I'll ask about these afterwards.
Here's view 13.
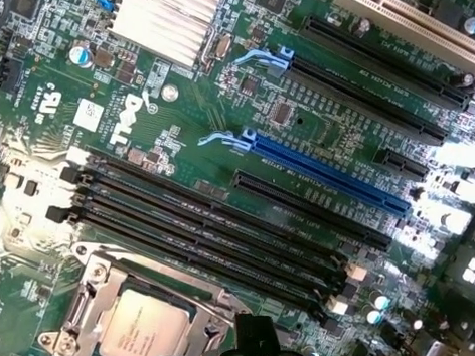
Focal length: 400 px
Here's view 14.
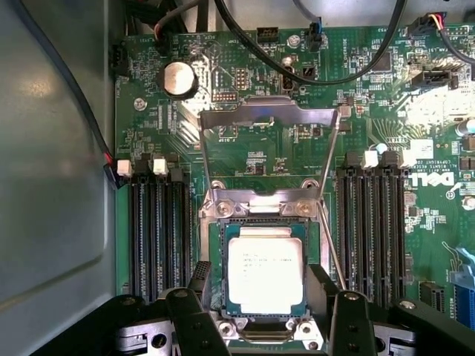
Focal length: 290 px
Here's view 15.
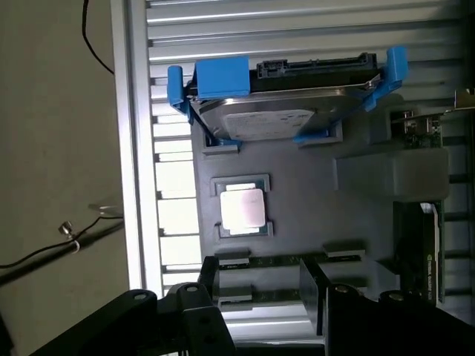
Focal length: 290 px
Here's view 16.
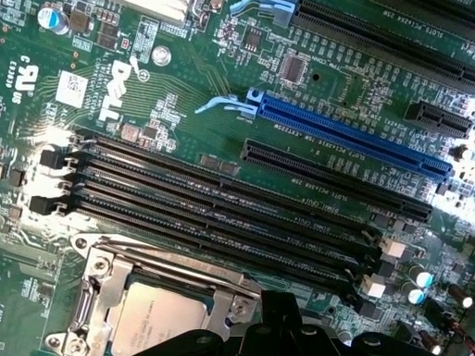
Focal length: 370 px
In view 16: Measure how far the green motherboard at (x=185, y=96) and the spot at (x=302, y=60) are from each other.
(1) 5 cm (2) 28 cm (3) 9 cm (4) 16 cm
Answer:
1
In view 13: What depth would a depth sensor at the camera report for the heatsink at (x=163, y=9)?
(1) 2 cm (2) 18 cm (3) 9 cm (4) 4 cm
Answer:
2
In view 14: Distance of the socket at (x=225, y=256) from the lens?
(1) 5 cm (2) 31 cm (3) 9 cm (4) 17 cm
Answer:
4
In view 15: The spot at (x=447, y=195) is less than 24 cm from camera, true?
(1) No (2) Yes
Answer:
2
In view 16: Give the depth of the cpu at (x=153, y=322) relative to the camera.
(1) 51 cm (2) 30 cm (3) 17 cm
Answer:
3
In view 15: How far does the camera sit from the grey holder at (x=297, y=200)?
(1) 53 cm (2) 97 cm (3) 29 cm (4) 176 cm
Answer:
3
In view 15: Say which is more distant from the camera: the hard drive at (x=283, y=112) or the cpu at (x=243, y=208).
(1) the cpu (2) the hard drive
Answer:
1
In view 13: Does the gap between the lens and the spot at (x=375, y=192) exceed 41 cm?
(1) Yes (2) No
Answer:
2
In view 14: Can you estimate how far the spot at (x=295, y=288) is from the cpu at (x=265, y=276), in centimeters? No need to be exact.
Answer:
2 cm
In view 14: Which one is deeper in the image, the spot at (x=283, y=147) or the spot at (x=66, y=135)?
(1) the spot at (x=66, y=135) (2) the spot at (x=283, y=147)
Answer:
2
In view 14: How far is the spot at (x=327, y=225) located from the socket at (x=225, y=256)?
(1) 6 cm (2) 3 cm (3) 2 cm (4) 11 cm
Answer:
1
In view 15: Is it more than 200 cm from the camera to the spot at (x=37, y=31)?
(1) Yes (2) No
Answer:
2
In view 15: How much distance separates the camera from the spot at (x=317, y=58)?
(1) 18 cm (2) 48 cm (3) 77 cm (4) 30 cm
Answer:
4
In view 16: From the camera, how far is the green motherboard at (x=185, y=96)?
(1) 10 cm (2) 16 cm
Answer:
2
